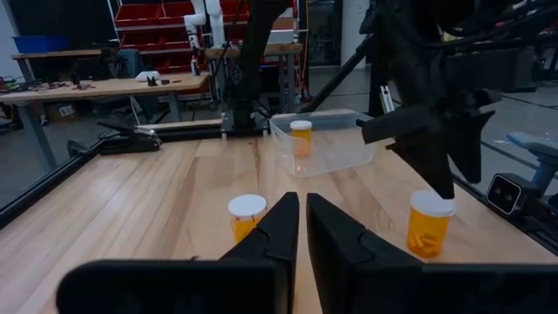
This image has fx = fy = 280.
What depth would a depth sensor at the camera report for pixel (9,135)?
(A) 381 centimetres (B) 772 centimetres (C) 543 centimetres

A

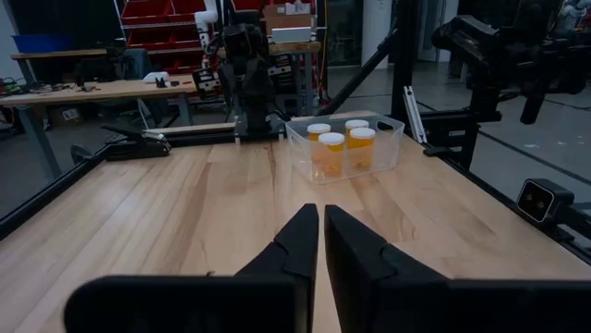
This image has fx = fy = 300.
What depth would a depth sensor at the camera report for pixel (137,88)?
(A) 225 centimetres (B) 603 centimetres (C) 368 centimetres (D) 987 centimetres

A

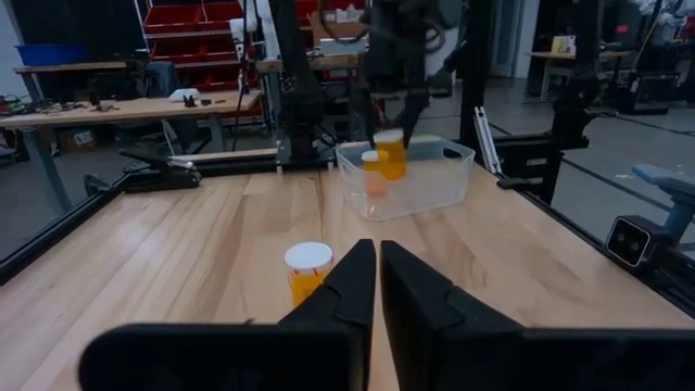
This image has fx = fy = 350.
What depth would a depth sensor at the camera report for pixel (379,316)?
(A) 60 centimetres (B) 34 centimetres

B

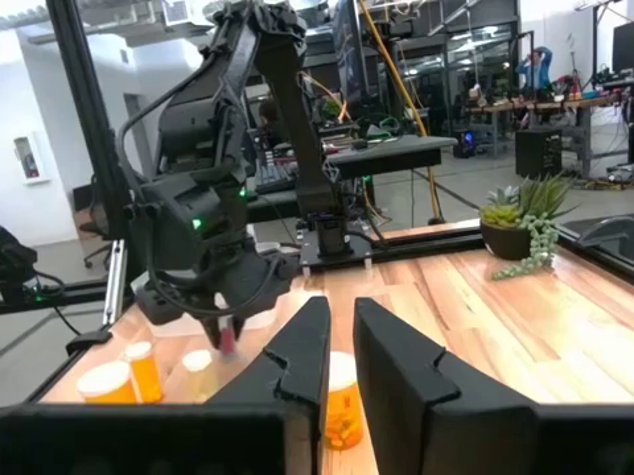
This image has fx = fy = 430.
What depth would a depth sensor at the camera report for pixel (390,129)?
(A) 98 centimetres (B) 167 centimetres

B

